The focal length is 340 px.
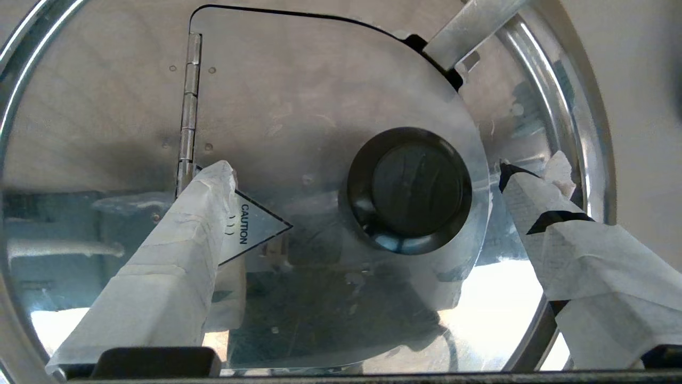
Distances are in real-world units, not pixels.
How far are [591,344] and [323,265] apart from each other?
0.086 metres

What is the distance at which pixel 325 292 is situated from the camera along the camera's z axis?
0.440ft

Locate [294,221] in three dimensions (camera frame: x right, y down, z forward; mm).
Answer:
(-19, 11, 133)

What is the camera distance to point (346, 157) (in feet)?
0.444

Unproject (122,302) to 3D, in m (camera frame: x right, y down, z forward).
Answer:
(-0.044, 0.022, 0.068)

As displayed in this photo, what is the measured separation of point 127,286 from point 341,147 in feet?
0.284

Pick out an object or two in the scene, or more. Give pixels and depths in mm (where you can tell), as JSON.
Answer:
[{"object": "straight flat utensil handle", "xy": [469, 27]}, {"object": "black knob", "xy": [409, 189]}, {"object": "hinge", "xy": [187, 107]}, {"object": "stainless lid", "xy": [298, 107], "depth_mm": 136}]

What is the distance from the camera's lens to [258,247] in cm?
13.0

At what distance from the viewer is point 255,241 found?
0.130 m

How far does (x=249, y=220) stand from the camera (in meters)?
0.130

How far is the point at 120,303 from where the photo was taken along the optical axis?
0.068 metres

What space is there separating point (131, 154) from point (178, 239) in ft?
0.194

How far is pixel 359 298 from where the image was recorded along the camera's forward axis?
137 millimetres

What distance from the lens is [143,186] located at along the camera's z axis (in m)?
0.125

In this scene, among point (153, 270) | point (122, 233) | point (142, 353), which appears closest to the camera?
point (142, 353)

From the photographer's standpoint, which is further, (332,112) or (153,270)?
(332,112)

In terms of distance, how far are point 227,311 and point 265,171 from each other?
0.054 metres

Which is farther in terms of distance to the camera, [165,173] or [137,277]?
[165,173]
